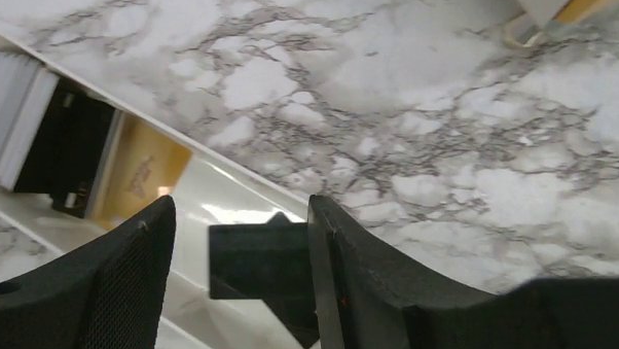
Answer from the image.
Should the hand be moved left or right to match up with the white tray at [221, 195]?
=> left
With 80 millimeters more along my pointing direction, would I still be short of the white tray at [221, 195]? Write 1 for yes and 0 for no.
=> 1
